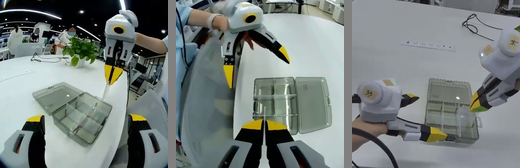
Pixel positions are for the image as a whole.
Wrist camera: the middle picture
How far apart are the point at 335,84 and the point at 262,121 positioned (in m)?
0.32

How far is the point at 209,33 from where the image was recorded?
1424 mm

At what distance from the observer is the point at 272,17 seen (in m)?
0.47

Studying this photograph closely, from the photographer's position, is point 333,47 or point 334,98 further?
point 333,47

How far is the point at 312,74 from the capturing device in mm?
263

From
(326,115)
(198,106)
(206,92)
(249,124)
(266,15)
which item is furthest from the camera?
(266,15)

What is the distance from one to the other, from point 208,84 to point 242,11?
9.28 inches

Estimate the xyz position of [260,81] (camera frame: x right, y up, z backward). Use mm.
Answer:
(1, 6, -247)

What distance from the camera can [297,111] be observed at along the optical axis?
0.636 ft

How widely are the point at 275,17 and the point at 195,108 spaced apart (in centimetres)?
70.6

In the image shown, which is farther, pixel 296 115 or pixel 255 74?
pixel 255 74

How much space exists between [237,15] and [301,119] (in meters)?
0.28

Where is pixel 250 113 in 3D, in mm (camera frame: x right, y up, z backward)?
(-29, -94, -252)

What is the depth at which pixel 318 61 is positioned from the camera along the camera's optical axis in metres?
0.28

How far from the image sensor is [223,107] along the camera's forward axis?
0.28m

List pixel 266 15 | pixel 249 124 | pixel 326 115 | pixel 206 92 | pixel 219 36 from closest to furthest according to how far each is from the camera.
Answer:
pixel 249 124 < pixel 326 115 < pixel 206 92 < pixel 266 15 < pixel 219 36

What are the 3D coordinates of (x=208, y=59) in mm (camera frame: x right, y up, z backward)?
(-176, 82, -237)

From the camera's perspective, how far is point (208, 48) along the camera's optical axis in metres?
0.23

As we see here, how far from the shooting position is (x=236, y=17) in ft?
0.38

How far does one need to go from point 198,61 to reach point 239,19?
0.19 metres

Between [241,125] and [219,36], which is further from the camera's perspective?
[219,36]

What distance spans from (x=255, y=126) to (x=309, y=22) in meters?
0.69

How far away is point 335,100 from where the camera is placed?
20.7 cm
